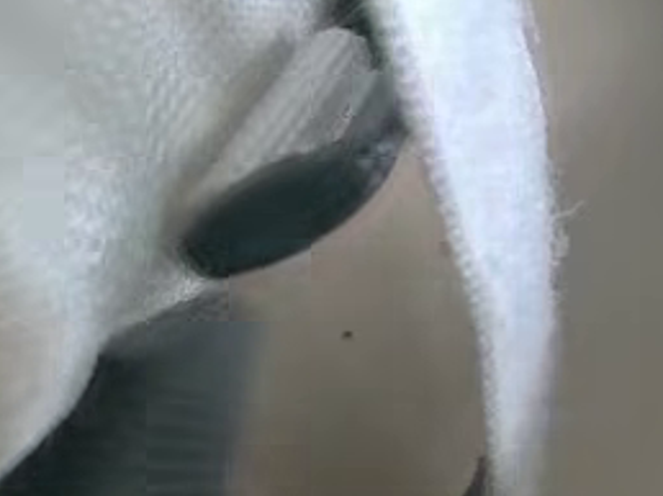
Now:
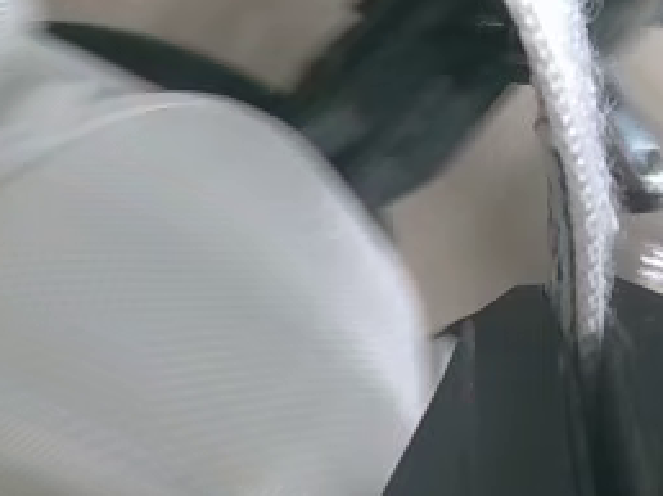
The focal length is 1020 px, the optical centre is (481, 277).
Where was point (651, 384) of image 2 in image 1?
on the gripper
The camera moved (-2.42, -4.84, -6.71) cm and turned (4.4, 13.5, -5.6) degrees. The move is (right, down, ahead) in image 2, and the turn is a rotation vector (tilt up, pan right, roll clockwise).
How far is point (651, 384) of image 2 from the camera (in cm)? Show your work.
Match in image 1: it moves with the camera, so can't triangulate
Estimated depth ≈ 7.1 cm
